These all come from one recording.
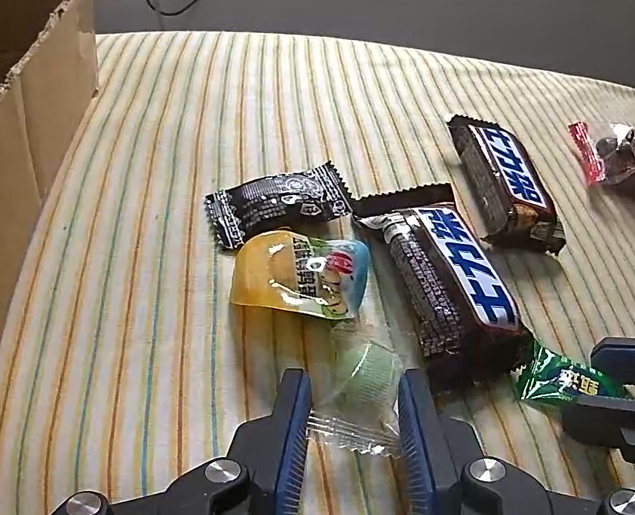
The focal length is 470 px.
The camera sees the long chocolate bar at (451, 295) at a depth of 13.6 centimeters.
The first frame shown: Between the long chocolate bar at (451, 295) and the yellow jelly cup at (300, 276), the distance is 4.6 centimeters.
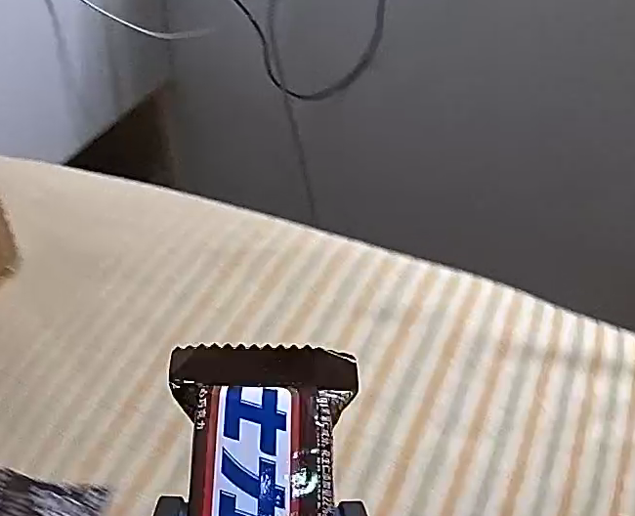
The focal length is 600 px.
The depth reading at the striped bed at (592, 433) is 19.5 centimeters.
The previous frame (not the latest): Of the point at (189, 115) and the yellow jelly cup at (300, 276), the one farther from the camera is the point at (189, 115).
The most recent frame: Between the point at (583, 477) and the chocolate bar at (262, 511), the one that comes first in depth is the chocolate bar at (262, 511).
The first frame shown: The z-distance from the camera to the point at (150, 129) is 19.5 centimeters.
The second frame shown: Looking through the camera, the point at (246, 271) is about 24.9 centimeters away.
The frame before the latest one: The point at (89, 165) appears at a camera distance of 17.6 centimeters.
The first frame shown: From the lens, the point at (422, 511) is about 7.3 centimeters away.
